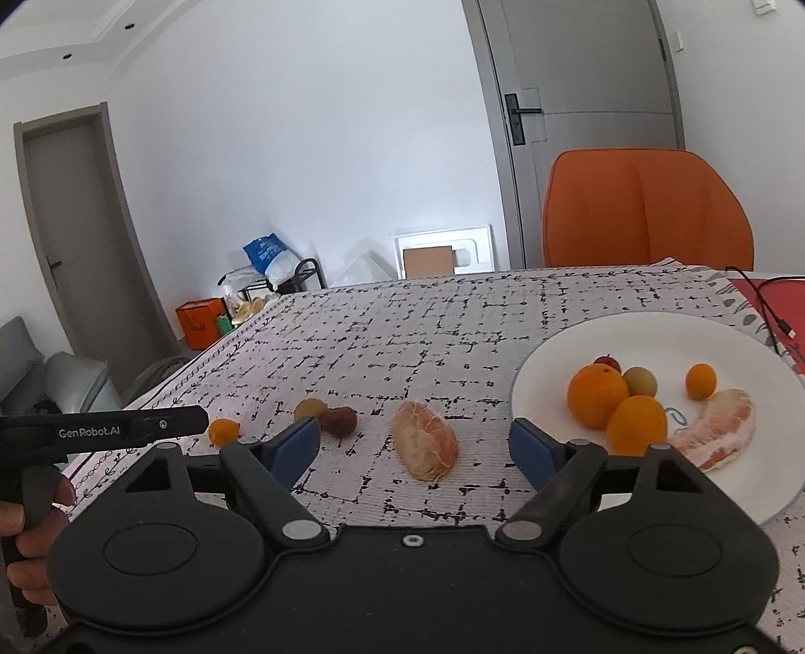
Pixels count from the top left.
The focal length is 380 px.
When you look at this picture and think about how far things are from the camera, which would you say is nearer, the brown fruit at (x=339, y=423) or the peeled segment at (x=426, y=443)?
The peeled segment.

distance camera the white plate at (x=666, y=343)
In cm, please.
24.1 centimeters.

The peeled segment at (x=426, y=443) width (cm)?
3.8 centimeters.

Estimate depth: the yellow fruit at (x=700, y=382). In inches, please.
7.8 inches.

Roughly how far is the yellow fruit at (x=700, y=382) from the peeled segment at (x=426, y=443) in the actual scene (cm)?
19.1 centimeters.

